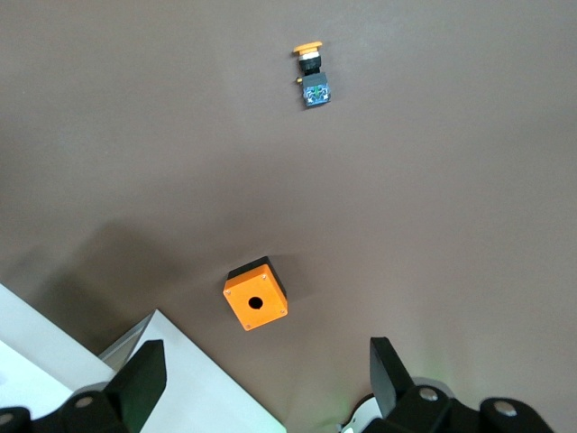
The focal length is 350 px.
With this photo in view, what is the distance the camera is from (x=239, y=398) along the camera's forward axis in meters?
0.610

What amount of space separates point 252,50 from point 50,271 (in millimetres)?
470

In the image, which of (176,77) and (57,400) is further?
(176,77)

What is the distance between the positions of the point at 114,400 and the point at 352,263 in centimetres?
48.7

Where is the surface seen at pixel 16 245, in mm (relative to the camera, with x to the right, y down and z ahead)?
(-431, 44, 543)

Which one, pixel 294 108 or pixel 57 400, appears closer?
pixel 57 400

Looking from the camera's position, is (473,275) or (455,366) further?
(455,366)

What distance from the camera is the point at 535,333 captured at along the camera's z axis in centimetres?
62.8

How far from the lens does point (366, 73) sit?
48.2 cm

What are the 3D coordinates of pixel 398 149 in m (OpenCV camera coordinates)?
(0.161, -0.102, 0.516)

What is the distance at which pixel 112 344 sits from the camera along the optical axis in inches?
23.75

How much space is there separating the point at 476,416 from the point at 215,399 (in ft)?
1.766

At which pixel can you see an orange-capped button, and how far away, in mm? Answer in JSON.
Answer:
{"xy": [311, 74], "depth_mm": 459}

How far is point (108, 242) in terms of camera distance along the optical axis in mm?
548

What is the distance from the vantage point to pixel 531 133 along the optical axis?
514 millimetres

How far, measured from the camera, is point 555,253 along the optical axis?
0.577m

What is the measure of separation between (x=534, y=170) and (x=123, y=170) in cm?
62.4

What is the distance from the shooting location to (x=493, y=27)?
1.535ft
